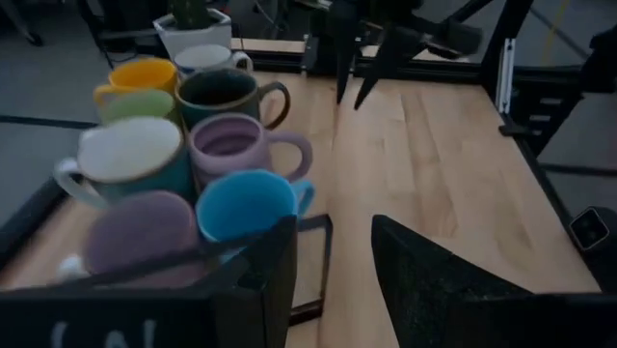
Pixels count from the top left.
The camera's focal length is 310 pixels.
- What lateral offset separates the dark brown mug at column 216, row 91 from the gripper's fingertips, in centimetres? A rough figure will do. Digits only. Positive means left.
= 14
- What lateral offset separates the white mug at column 127, row 156 from the gripper's fingertips, in centimetres? A rough figure will do. Digits only. Use signs: + is left.
= 18
- In the wrist-mounted camera's picture, how far above or below the tool's aim does the dark brown mug at column 216, row 91 appear, in centimetres? A rough figure will do. Digits only. Use signs: + is down.
= -2
- How far is the white mug at column 127, row 156 from where the picture was taken, in centimetres? A rough figure will do. Digits only.
= 28
- Along the approach vector, what's the offset from the TCP to the dark brown mug at column 216, row 91, in centimetres? A rough figure will do. Digits only.
= 33
